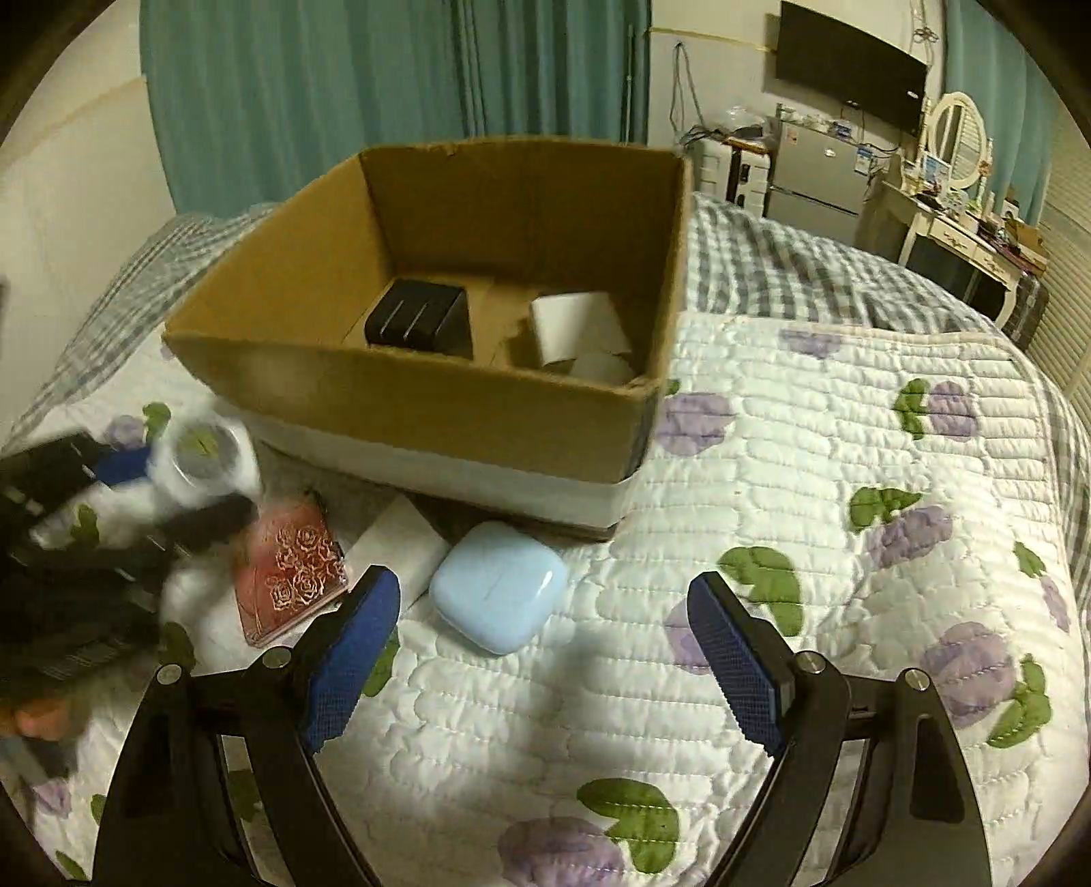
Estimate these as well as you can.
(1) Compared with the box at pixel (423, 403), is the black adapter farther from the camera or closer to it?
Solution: farther
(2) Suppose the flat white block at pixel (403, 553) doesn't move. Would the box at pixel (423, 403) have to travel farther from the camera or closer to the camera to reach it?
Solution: farther
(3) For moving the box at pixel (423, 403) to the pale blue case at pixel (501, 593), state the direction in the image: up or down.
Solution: down
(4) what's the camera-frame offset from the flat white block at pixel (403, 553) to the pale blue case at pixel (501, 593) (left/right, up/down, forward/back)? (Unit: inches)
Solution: 1.8 right, 0.4 down, 0.8 back
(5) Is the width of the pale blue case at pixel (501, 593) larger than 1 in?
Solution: yes
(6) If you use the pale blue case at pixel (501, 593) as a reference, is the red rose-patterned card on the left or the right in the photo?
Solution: left
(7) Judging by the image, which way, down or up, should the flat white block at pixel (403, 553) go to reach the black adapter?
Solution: up
